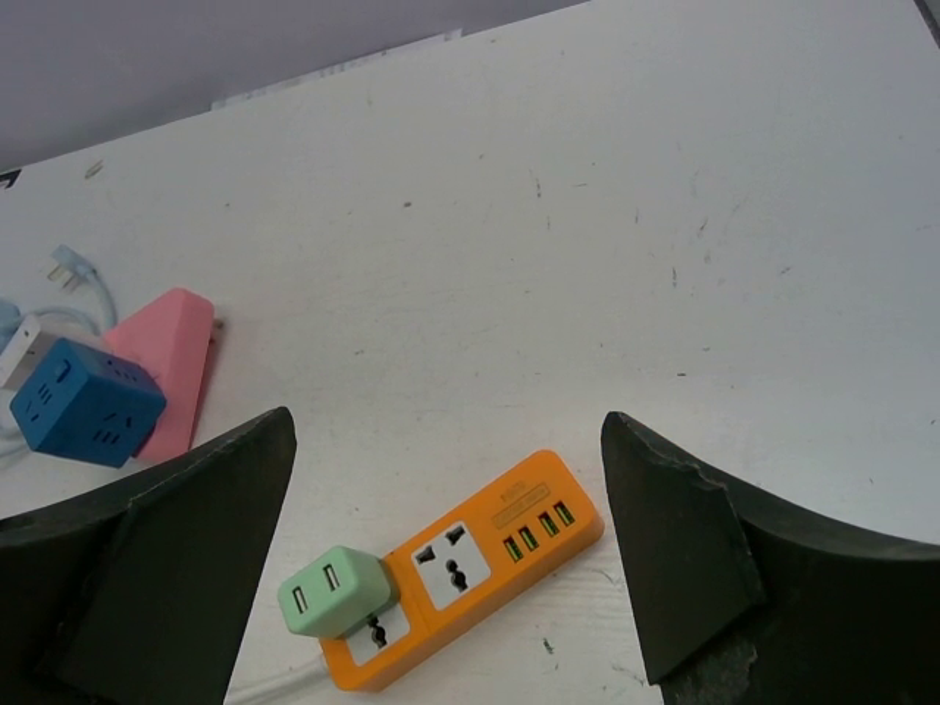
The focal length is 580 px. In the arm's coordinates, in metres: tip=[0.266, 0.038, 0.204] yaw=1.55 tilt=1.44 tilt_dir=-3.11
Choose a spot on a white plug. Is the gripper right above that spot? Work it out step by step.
White plug: at (37, 334)
Where the gripper would land: (576, 571)
Error right in the image ≈ -0.358 m
Error up in the image ≈ 0.165 m
Image right, in the arm's axes = (cos(yaw), sin(yaw)) = (cos(1.55), sin(1.55)) = (0.021, 1.000)
Image up, in the arm's axes = (-sin(yaw), cos(yaw)) = (-1.000, 0.021)
Move = error right × image right + error up × image up = -0.358 × (0.021, 1.000) + 0.165 × (-1.000, 0.021) = (-0.173, -0.355) m
New position = tip + move = (0.266, 0.038) + (-0.173, -0.355) = (0.093, -0.317) m
Length of the move = √((-0.173)² + (-0.355)²) = 0.395 m
Lined up (within 0.02 m)? 0.395 ≥ 0.02, so no
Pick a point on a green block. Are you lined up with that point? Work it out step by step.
Green block: at (328, 601)
Where the gripper would land: (576, 571)
Error right in the image ≈ -0.101 m
Error up in the image ≈ -0.022 m
Image right, in the arm's axes = (cos(yaw), sin(yaw)) = (cos(1.55), sin(1.55)) = (0.021, 1.000)
Image up, in the arm's axes = (-sin(yaw), cos(yaw)) = (-1.000, 0.021)
Move = error right × image right + error up × image up = -0.101 × (0.021, 1.000) + (-0.022) × (-1.000, 0.021) = (0.020, -0.101) m
New position = tip + move = (0.266, 0.038) + (0.020, -0.101) = (0.286, -0.063) m
Length of the move = √(0.020² + (-0.101)²) = 0.103 m
Lined up (within 0.02 m)? 0.103 ≥ 0.02, so no
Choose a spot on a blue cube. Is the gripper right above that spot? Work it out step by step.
Blue cube: at (90, 404)
Where the gripper would land: (576, 571)
Error right in the image ≈ -0.284 m
Error up in the image ≈ 0.099 m
Image right, in the arm's axes = (cos(yaw), sin(yaw)) = (cos(1.55), sin(1.55)) = (0.021, 1.000)
Image up, in the arm's axes = (-sin(yaw), cos(yaw)) = (-1.000, 0.021)
Move = error right × image right + error up × image up = -0.284 × (0.021, 1.000) + 0.099 × (-1.000, 0.021) = (-0.105, -0.282) m
New position = tip + move = (0.266, 0.038) + (-0.105, -0.282) = (0.161, -0.244) m
Length of the move = √((-0.105)² + (-0.282)²) = 0.301 m
Lined up (within 0.02 m)? 0.301 ≥ 0.02, so no
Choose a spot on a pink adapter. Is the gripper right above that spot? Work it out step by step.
Pink adapter: at (165, 337)
Where the gripper would land: (576, 571)
Error right in the image ≈ -0.288 m
Error up in the image ≈ 0.176 m
Image right, in the arm's axes = (cos(yaw), sin(yaw)) = (cos(1.55), sin(1.55)) = (0.021, 1.000)
Image up, in the arm's axes = (-sin(yaw), cos(yaw)) = (-1.000, 0.021)
Move = error right × image right + error up × image up = -0.288 × (0.021, 1.000) + 0.176 × (-1.000, 0.021) = (-0.182, -0.284) m
New position = tip + move = (0.266, 0.038) + (-0.182, -0.284) = (0.084, -0.246) m
Length of the move = √((-0.182)² + (-0.284)²) = 0.337 m
Lined up (within 0.02 m)? 0.337 ≥ 0.02, so no
